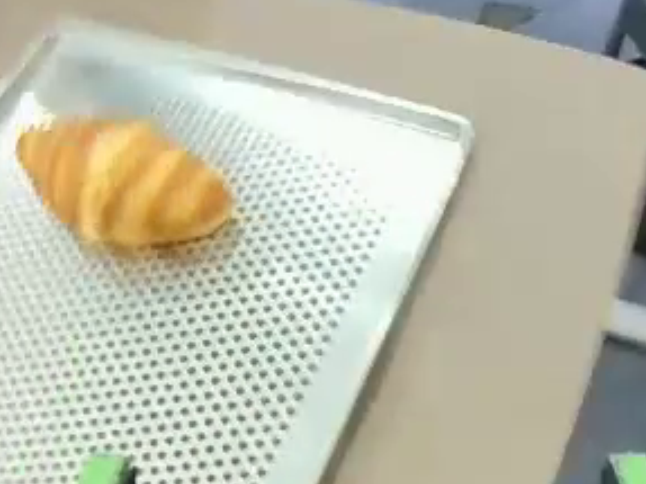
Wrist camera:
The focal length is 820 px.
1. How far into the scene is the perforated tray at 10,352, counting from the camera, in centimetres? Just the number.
41.6
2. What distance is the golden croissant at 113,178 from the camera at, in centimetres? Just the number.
41.2
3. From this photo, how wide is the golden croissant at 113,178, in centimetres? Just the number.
6.8
